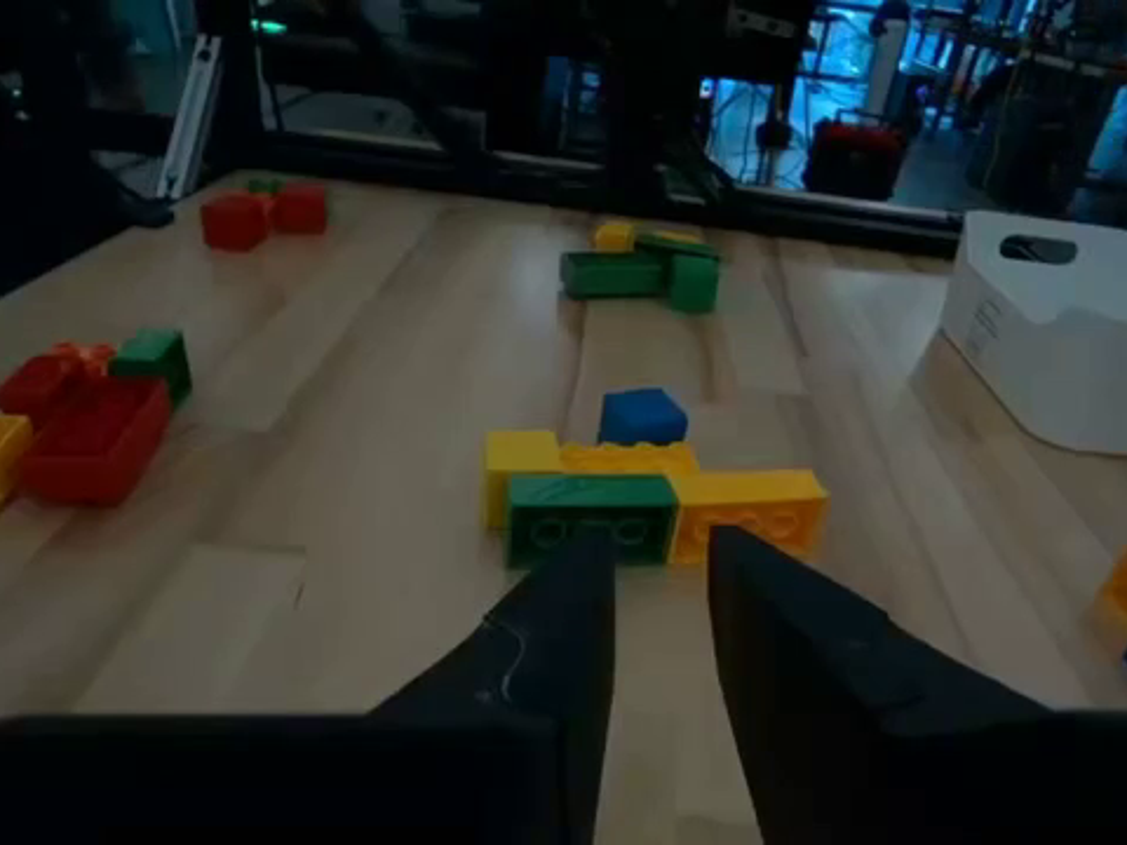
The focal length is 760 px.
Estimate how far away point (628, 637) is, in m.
0.272
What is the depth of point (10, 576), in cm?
26.2
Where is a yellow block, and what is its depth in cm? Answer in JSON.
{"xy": [771, 503], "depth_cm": 30.1}
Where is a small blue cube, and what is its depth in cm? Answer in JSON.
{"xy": [642, 411], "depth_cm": 34.9}
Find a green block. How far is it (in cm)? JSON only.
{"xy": [564, 505], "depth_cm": 28.2}
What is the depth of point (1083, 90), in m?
2.973
